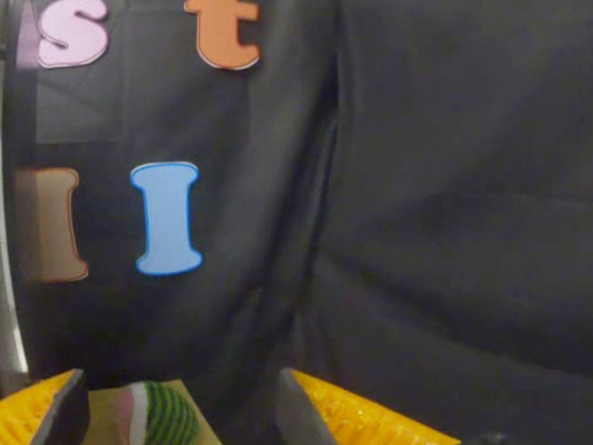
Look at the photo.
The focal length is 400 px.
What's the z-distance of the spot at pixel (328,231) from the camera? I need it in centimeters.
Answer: 96.9 cm.
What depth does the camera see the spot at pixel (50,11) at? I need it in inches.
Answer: 26.9 in.
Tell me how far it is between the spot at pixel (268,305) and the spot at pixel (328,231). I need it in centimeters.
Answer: 26.2 cm.
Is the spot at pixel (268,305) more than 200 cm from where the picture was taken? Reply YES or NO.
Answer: NO.
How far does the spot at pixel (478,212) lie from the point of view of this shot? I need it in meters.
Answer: 0.640 m.
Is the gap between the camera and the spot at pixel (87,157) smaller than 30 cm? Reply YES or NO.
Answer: NO.
